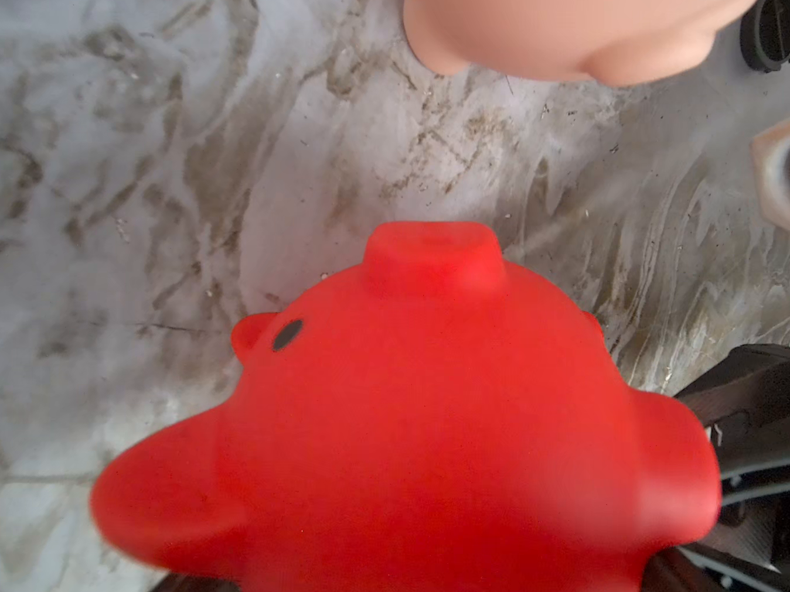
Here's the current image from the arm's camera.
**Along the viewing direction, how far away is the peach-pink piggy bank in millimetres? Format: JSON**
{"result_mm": 82}

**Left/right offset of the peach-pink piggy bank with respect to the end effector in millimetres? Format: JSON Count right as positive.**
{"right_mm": 38}

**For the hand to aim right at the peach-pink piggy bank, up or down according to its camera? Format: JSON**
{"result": "up"}

